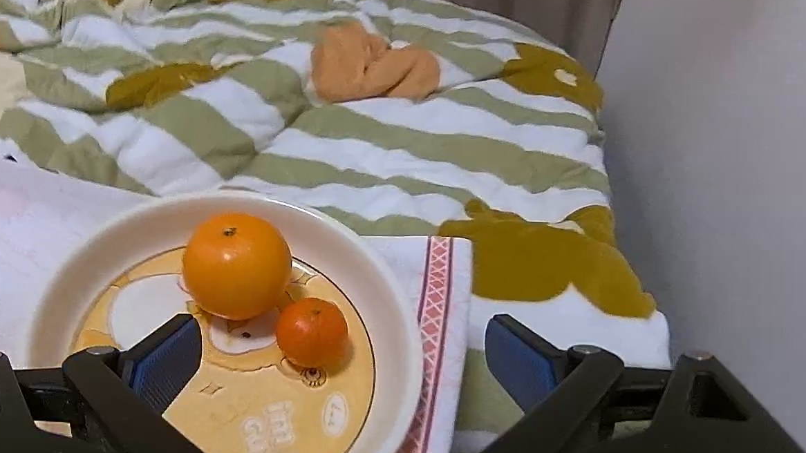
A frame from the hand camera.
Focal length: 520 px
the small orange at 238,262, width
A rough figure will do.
Around 2 inches, I'd say.
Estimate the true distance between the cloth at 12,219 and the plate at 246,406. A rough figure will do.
roughly 9 inches
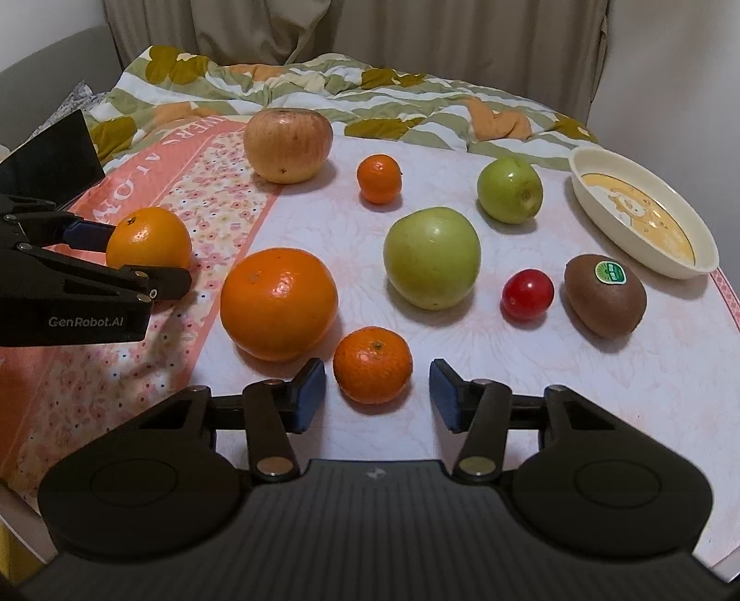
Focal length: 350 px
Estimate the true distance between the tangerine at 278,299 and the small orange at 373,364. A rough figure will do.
roughly 2 inches
